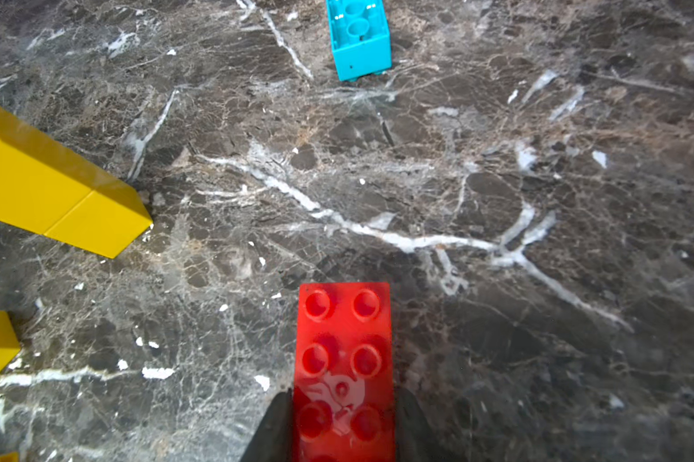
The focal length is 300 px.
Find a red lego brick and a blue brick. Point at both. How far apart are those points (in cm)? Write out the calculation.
Red lego brick: at (343, 426), depth: about 8.6 cm
Blue brick: at (355, 2), depth: about 17.5 cm
Gap in the image plane: about 17.9 cm
Depth gap = 17.5 - 8.6 = 8.9 cm
Total distance = sqrt(gap in the image plane^2 + depth gap^2) = sqrt(17.9^2 + 8.9^2) = 20.0 cm
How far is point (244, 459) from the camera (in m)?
0.07
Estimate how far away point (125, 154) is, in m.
0.21
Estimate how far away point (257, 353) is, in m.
0.14
